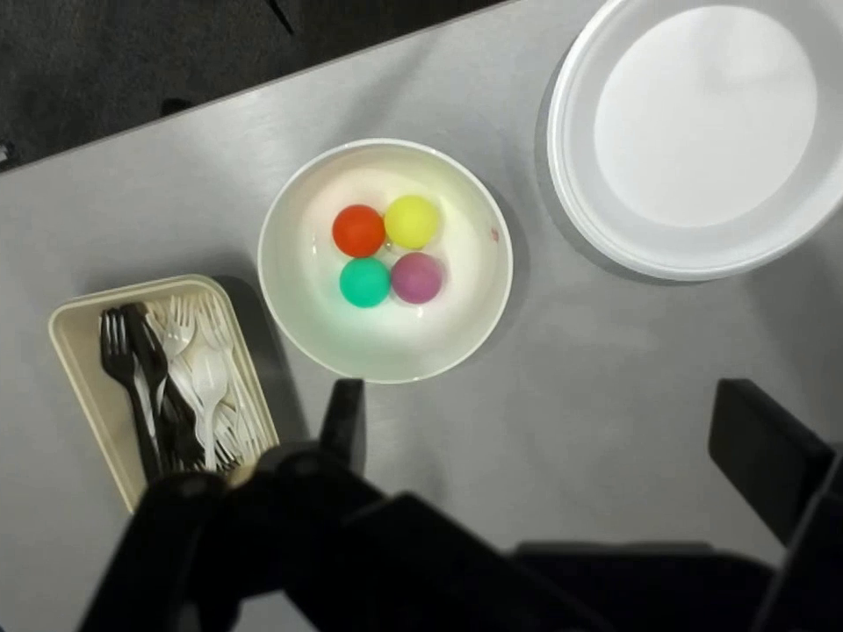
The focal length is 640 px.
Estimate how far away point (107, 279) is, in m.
0.540
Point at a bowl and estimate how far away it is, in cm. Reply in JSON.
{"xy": [409, 347], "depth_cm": 50.0}
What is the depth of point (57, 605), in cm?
68.0
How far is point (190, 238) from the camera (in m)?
0.522
